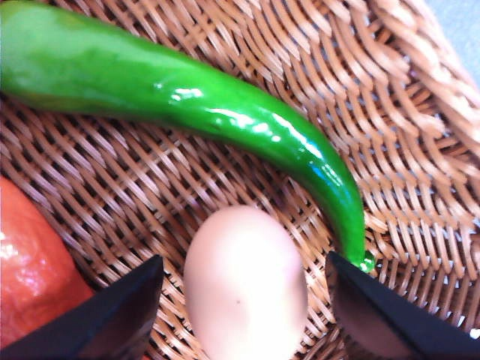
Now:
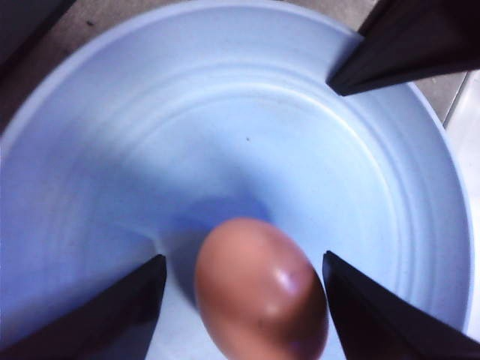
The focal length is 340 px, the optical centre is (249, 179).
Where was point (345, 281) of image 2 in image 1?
on the gripper
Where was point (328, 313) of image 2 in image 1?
on the gripper
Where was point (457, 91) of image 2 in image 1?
out of view
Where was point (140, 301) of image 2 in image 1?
on the gripper
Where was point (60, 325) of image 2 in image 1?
on the gripper
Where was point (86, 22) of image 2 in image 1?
out of view
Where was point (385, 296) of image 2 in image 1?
on the gripper
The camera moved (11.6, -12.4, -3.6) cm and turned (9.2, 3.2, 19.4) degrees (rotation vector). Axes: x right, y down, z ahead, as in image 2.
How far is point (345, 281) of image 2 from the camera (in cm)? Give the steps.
In image 1: it moves with the camera, so can't triangulate
Depth ≈ 10.2 cm
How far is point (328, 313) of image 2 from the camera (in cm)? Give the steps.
In image 1: it moves with the camera, so can't triangulate
Depth ≈ 11.5 cm
